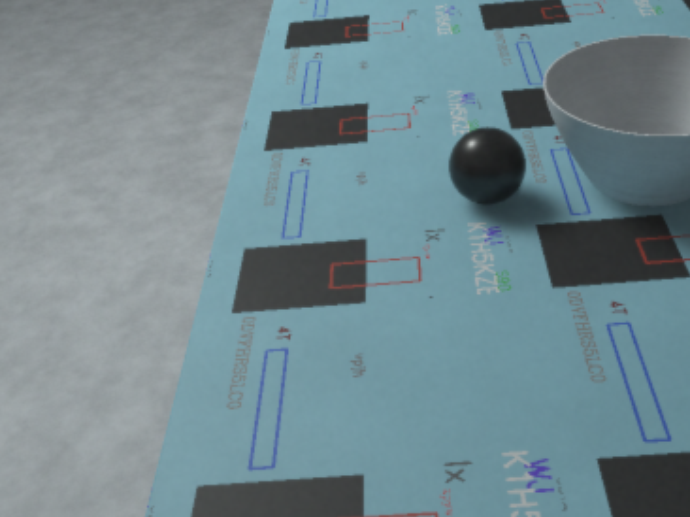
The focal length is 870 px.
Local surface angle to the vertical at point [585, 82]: 22°
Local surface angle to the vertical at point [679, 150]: 16°
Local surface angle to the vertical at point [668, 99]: 27°
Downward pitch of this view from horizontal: 37°
